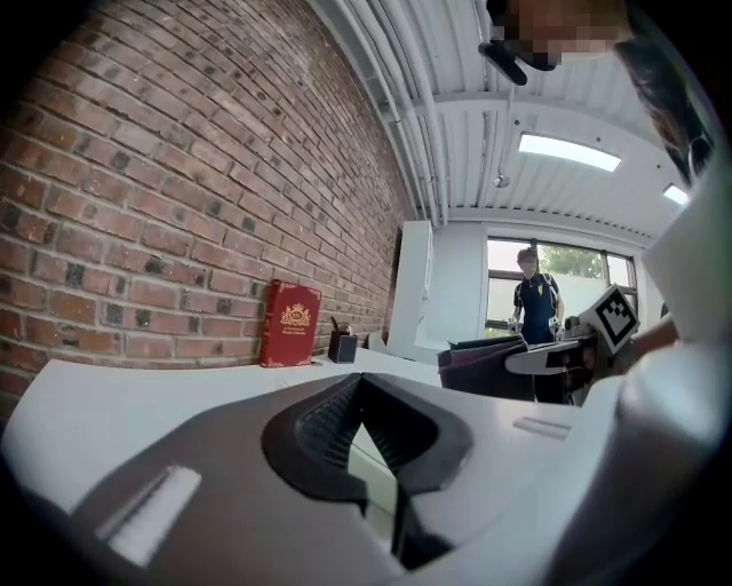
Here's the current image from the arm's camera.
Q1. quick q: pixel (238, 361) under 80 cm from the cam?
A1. Yes

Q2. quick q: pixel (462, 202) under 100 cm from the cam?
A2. No

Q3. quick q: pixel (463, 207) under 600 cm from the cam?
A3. Yes

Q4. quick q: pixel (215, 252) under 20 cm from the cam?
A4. No

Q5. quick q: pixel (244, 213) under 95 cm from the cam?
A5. Yes

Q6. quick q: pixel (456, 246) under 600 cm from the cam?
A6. Yes

